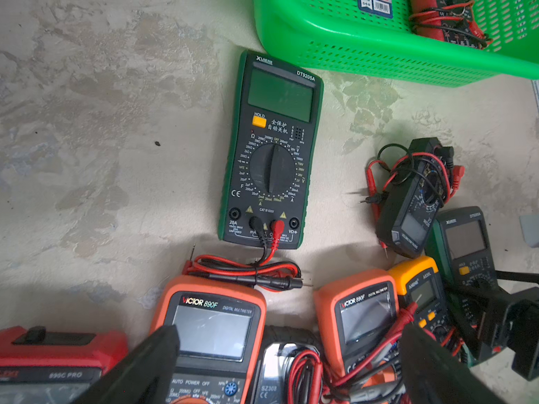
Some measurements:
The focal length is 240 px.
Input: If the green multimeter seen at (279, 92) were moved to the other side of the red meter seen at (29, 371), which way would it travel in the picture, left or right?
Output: left
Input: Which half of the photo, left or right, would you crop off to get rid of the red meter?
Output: left
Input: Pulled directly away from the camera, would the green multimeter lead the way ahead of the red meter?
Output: yes
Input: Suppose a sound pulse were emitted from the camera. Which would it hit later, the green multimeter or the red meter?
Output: the green multimeter
